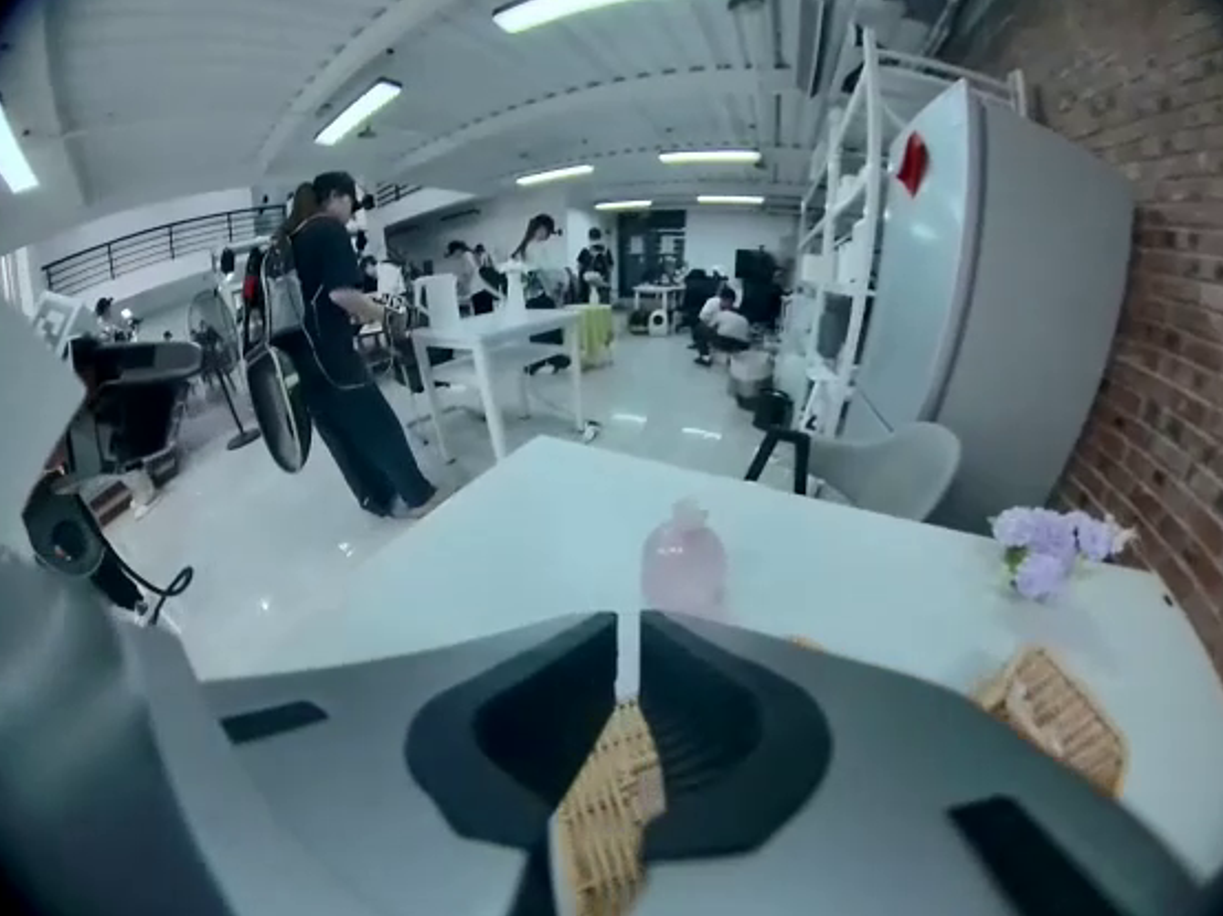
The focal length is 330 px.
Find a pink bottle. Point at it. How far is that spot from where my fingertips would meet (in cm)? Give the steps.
Where the fingertips would meet: pixel (610, 600), depth ~ 10.7 cm
Pink bottle: pixel (683, 555), depth ~ 26.1 cm
Forward = object depth - fingertip depth = 26.1 - 10.7 = 15.4 cm
Right of the fingertips ~ 4.9 cm
Down from the fingertips ~ 3.8 cm
Distance = sqrt(forward**2 + right**2 + down**2) = sqrt(15.4**2 + 4.9**2 + 3.8**2) = 16.6 cm
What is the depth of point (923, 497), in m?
0.457
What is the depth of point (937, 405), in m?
0.601
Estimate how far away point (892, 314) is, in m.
0.792
